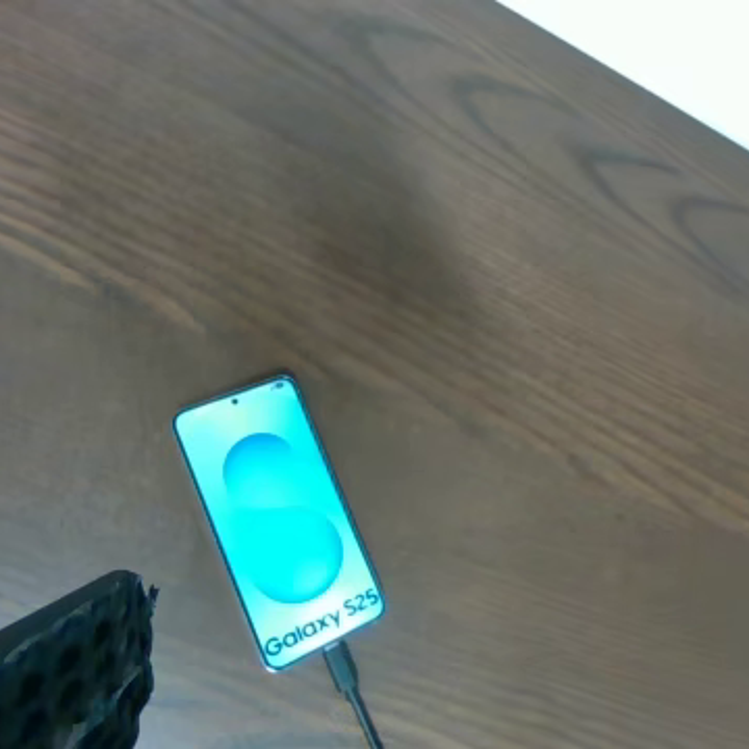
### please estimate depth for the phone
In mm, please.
Somewhere near 364 mm.

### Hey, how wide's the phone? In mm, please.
68 mm, roughly.

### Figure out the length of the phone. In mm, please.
About 144 mm, I think.

